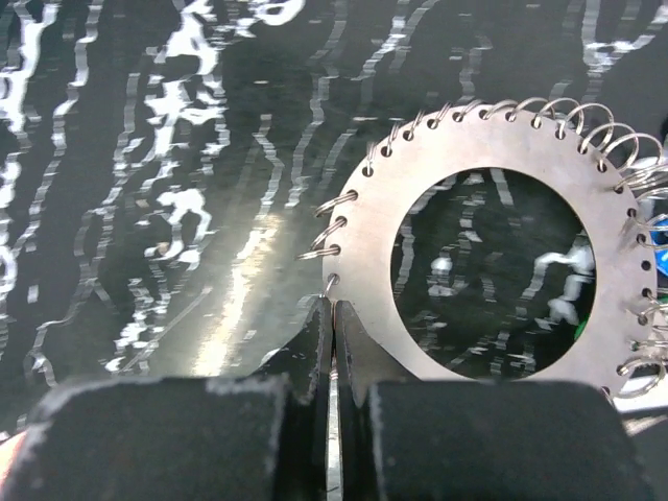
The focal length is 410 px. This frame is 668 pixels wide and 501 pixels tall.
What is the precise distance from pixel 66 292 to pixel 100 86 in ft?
0.394

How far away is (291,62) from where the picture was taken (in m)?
0.202

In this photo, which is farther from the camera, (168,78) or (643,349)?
(168,78)

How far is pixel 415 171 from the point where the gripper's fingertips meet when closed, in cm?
6.4

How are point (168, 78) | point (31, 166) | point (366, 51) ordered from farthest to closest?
1. point (31, 166)
2. point (168, 78)
3. point (366, 51)

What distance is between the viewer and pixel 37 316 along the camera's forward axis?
0.243m

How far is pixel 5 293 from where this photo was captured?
9.74 inches

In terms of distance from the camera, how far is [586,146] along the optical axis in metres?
0.163

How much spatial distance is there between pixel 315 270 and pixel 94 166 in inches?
5.55

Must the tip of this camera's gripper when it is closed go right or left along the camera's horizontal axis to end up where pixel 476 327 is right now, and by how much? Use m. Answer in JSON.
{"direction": "right", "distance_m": 0.067}

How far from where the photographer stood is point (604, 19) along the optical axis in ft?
0.566

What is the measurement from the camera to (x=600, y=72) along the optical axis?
0.174 m

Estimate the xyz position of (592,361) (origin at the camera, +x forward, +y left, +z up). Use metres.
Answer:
(0.166, -0.104, -0.044)

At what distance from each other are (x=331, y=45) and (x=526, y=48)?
89mm

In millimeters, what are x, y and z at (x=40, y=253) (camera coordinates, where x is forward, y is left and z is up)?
(240, 177, 1)

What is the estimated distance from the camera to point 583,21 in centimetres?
17.4

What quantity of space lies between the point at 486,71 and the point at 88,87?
212 millimetres

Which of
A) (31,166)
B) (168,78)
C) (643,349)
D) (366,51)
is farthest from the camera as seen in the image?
(31,166)

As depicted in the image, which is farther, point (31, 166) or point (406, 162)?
point (31, 166)

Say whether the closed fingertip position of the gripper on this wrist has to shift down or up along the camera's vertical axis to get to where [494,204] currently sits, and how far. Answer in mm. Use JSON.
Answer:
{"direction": "up", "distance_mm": 43}

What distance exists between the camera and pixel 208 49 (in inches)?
8.28

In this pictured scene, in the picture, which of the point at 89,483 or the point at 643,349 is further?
the point at 643,349

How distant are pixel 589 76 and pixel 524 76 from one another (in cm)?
2.6

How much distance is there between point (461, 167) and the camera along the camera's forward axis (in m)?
0.167

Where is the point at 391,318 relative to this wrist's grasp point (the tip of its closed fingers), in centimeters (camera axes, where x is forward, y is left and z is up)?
(1.7, -2.4, -0.7)

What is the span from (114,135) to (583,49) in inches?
9.33

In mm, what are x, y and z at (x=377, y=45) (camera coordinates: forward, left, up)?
(193, -19, 99)
